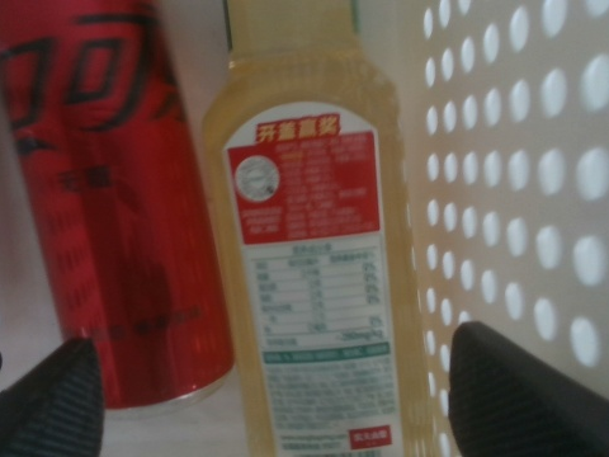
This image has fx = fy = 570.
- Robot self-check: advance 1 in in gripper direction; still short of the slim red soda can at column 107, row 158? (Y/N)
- Y
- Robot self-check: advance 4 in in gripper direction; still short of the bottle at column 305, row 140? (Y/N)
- N
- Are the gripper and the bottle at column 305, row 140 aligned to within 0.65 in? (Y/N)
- N
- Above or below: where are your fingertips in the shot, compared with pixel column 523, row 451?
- above
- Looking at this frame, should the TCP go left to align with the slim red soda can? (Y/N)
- Y
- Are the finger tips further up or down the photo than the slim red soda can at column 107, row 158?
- down
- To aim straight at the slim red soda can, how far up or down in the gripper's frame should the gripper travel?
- 1.2 in up
